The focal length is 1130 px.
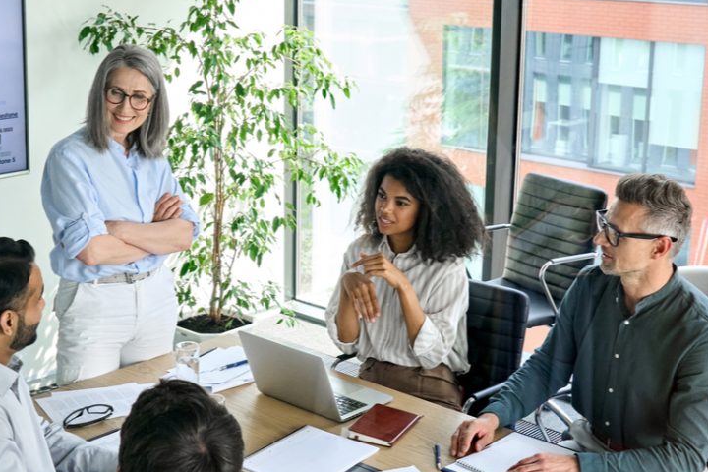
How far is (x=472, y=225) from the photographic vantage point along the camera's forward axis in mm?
3440

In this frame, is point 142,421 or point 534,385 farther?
point 534,385

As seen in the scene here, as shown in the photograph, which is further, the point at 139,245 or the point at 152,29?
the point at 152,29

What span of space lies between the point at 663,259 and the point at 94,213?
1.75 meters

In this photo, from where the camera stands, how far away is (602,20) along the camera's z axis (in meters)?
4.85

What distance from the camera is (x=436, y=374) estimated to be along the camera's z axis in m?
3.40

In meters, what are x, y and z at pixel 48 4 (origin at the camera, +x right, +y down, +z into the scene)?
(-1.25, -0.95, 4.58)

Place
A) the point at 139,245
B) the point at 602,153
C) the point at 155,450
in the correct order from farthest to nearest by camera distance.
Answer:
the point at 602,153, the point at 139,245, the point at 155,450

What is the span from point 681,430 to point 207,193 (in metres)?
2.88

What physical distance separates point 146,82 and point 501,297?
4.37 feet

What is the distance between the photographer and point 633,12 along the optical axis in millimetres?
4755

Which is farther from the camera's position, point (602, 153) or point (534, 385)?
point (602, 153)

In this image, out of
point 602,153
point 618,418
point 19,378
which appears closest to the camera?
point 19,378

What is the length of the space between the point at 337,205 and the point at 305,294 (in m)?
0.56

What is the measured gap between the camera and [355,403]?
3030 millimetres

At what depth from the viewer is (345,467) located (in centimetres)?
263

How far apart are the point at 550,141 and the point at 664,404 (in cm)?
244

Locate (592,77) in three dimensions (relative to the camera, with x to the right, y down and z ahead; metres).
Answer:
(1.01, -0.67, 4.94)

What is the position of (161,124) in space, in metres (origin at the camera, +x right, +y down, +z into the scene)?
(-0.65, -0.38, 3.80)

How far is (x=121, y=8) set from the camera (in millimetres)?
4923

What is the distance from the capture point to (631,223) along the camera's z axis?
2.85 metres

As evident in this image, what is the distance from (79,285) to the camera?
3.60 metres

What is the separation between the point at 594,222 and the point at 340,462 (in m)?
2.35
